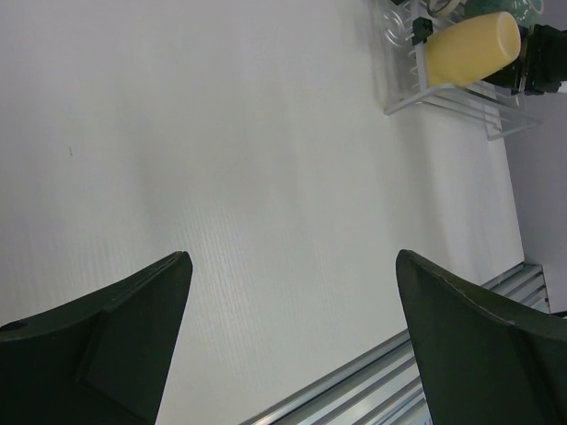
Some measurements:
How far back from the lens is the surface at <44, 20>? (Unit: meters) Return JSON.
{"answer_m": 0.285}

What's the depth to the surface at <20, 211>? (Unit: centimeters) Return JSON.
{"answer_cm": 26.6}

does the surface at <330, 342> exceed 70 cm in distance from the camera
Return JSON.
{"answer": false}

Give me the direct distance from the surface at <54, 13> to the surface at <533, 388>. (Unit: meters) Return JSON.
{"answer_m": 0.374}

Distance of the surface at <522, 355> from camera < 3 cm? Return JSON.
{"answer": false}

